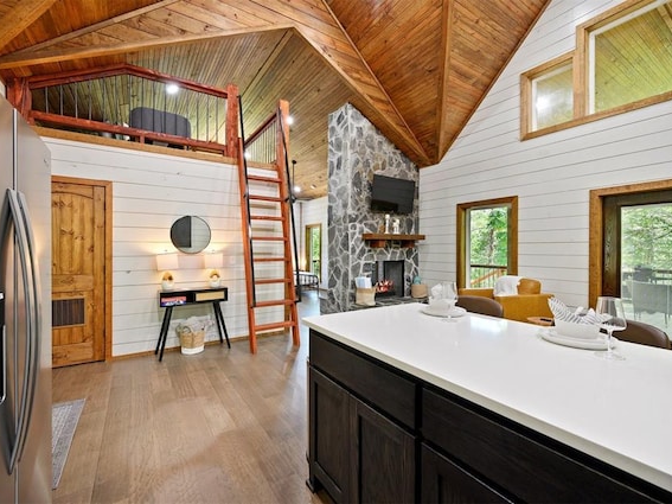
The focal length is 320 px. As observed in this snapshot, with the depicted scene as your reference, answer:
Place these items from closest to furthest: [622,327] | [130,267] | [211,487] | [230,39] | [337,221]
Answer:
[622,327] < [211,487] < [130,267] < [230,39] < [337,221]

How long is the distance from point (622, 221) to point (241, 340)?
4891 millimetres

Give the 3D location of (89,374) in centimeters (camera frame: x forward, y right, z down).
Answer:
(321, -258, 128)

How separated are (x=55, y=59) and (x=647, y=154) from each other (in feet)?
19.7

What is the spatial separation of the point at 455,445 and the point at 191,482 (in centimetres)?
163

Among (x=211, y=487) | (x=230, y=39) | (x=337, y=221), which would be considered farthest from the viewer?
(x=337, y=221)

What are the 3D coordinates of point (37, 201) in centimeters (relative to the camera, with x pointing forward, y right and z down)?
(126, -124, -21)

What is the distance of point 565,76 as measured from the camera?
4.32 meters

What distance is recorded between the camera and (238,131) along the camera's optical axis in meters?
4.59

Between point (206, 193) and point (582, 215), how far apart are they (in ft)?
15.5

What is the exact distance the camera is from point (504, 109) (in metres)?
4.77

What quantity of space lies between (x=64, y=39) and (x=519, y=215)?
560cm

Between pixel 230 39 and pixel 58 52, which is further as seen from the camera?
pixel 230 39

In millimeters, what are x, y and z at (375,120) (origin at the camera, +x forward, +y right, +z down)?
(5468, 644, -2223)

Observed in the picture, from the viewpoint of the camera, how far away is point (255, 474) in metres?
1.87

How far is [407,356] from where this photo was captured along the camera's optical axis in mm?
1199

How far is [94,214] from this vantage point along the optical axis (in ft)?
11.6

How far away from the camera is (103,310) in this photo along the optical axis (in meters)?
3.57

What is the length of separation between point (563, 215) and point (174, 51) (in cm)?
571

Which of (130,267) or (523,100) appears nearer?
(130,267)

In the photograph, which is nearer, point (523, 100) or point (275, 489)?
point (275, 489)

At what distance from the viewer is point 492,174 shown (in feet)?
16.1

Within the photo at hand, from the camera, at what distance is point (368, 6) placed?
4135mm
